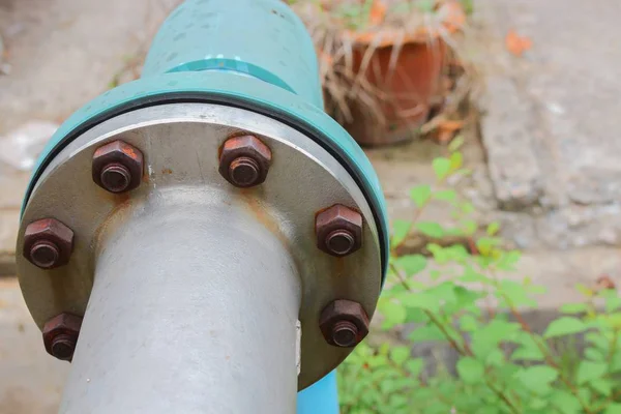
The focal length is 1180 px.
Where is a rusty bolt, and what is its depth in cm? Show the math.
Position in the image: (117, 167)
Edge pixels: (93, 155), (141, 177)
Apparent span = sqrt((141 - 93)**2 + (177 - 155)**2) = 53 px
True span ~ 3.0 cm
Depth = focal length * true span / apparent span = 1180 * 3.0 / 53 = 66.8 cm
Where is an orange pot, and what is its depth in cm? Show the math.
Position in the image: (396, 91)
Edge pixels: (363, 144), (436, 39)
Apparent span = sqrt((436 - 363)**2 + (144 - 39)**2) = 128 px
True span ~ 21.3 cm
Depth = focal length * true span / apparent span = 1180 * 21.3 / 128 = 196.4 cm
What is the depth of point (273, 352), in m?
0.634
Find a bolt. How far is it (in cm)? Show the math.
Position in the image: (244, 161)
Edge pixels: (243, 187), (245, 136)
Apparent span = sqrt((245 - 243)**2 + (187 - 136)**2) = 51 px
True span ~ 3.0 cm
Depth = focal length * true span / apparent span = 1180 * 3.0 / 51 = 69.4 cm
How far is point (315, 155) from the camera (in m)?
0.696
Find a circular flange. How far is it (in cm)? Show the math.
Position in the image: (198, 166)
Edge pixels: (36, 184), (375, 234)
Apparent span = sqrt((375 - 36)**2 + (234 - 184)**2) = 343 px
True span ~ 20.4 cm
Depth = focal length * true span / apparent span = 1180 * 20.4 / 343 = 70.2 cm
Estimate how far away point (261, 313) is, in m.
0.638
